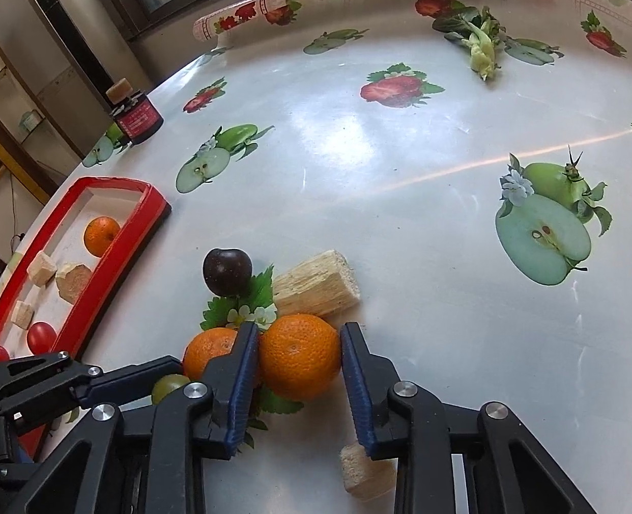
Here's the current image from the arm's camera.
point (x=99, y=92) vs point (x=539, y=74) nearer camera ... point (x=539, y=74)
point (x=132, y=46) vs point (x=139, y=370) nearer camera ... point (x=139, y=370)
point (x=255, y=268) vs point (x=334, y=152) nearer camera ... point (x=255, y=268)
viewer distance to point (x=89, y=145) ... 1625 millimeters
Distance (point (x=132, y=46), point (x=334, y=152)) ... 2212 millimeters
